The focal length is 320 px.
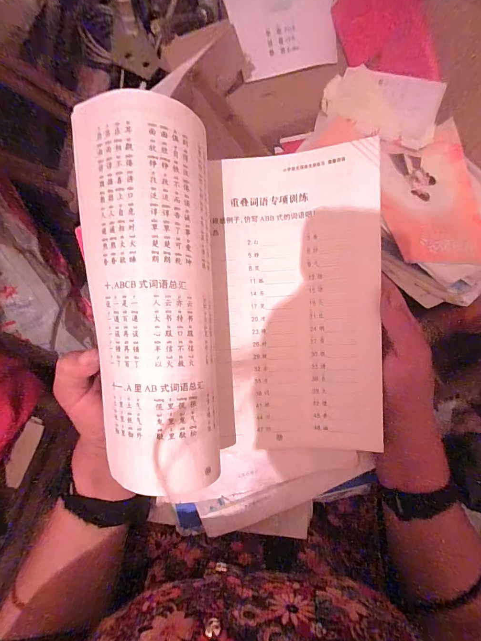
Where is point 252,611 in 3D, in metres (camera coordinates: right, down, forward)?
(0.008, 0.193, 0.198)

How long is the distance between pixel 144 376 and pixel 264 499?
0.179 metres

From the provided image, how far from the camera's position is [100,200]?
0.223 metres

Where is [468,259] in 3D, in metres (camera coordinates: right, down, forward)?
(0.328, -0.086, 0.457)

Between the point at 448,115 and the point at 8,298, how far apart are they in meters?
0.741

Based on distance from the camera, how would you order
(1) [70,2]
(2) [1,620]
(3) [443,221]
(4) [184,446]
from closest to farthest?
(4) [184,446]
(2) [1,620]
(3) [443,221]
(1) [70,2]

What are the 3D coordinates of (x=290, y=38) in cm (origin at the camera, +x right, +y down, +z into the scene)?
(8.5, -46.1, 57.4)

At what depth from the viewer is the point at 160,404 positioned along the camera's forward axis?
0.211m

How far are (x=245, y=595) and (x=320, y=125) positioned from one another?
70.6 centimetres

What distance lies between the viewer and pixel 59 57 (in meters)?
0.576

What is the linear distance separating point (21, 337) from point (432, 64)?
0.769 meters

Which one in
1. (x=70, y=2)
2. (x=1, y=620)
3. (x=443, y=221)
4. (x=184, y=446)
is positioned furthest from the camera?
(x=70, y=2)

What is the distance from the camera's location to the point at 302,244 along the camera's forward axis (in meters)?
0.285

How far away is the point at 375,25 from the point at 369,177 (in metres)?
0.452

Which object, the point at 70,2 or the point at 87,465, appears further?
the point at 70,2

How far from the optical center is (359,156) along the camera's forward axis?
0.874 feet

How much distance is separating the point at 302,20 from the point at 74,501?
2.469 ft

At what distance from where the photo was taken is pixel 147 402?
0.694 ft

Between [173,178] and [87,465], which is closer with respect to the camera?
[173,178]

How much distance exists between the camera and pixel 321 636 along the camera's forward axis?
0.185 metres

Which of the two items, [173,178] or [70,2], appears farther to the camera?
[70,2]

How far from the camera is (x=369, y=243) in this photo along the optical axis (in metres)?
0.265

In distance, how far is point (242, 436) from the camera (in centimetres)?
28.8
